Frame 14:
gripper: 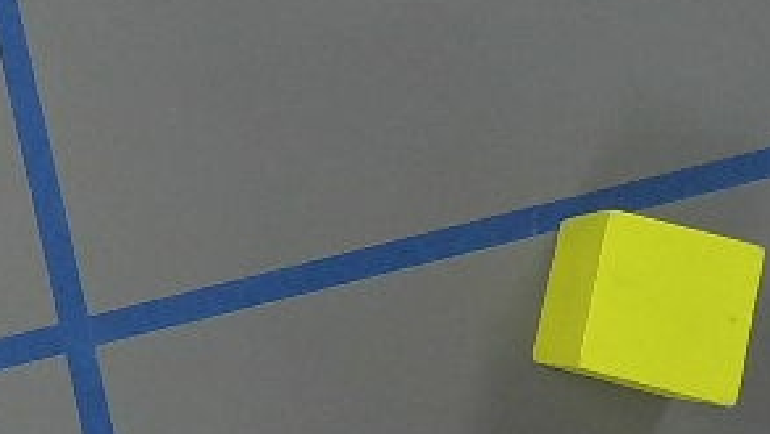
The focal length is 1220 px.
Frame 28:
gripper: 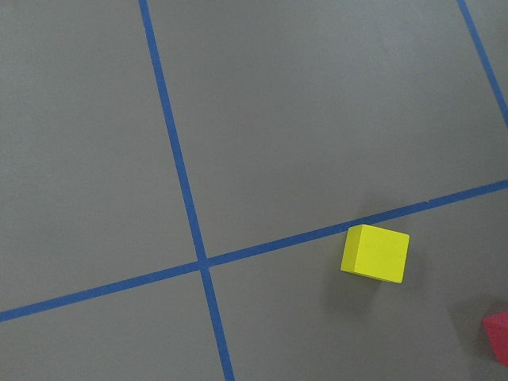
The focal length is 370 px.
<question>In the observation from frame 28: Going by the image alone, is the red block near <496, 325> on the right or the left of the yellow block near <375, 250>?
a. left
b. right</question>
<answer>b. right</answer>
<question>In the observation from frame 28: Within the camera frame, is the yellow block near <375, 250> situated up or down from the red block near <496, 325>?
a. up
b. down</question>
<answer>a. up</answer>
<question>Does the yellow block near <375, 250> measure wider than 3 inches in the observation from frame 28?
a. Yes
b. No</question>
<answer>b. No</answer>
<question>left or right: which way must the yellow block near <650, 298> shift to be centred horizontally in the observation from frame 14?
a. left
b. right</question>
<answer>a. left</answer>
